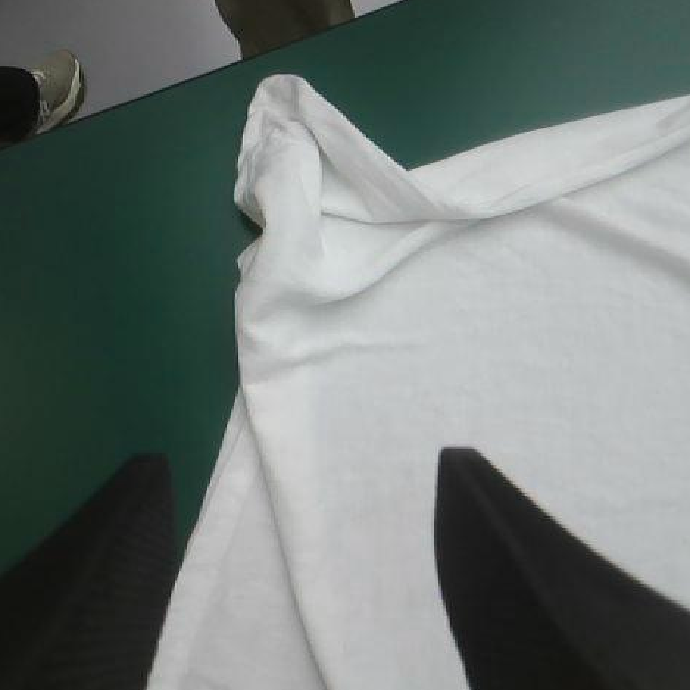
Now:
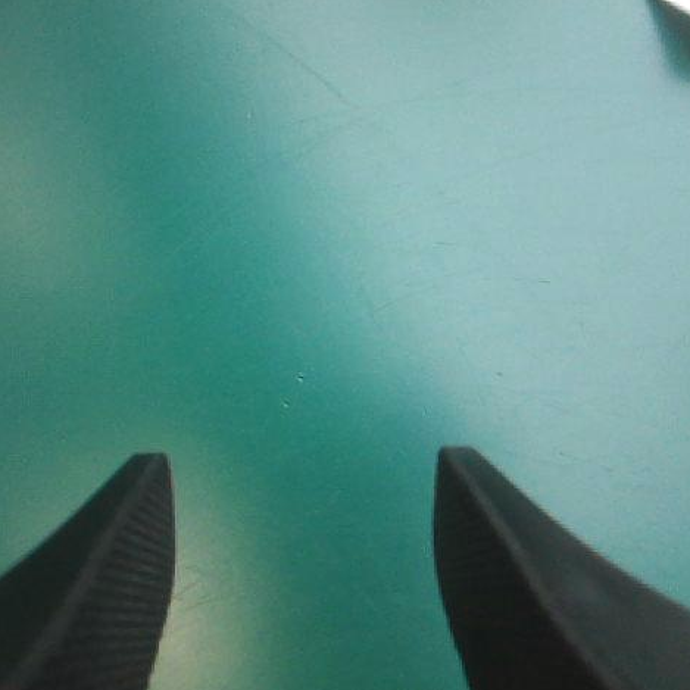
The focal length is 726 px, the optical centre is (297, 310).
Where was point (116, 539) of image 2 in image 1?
on the gripper
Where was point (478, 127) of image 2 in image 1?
hidden
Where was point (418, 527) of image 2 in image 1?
out of view
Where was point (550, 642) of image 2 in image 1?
on the gripper
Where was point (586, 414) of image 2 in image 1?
out of view
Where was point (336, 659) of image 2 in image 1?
out of view
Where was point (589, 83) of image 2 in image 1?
hidden
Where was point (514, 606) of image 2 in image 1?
on the gripper
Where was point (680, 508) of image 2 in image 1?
out of view
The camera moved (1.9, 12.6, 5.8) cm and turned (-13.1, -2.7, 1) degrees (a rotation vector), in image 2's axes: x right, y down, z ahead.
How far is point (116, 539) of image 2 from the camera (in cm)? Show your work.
Match in image 1: it moves with the camera, so can't triangulate
Depth: about 8.9 cm
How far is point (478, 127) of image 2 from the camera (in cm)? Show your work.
Match in image 1: hidden, so can't triangulate
Depth: about 34.2 cm
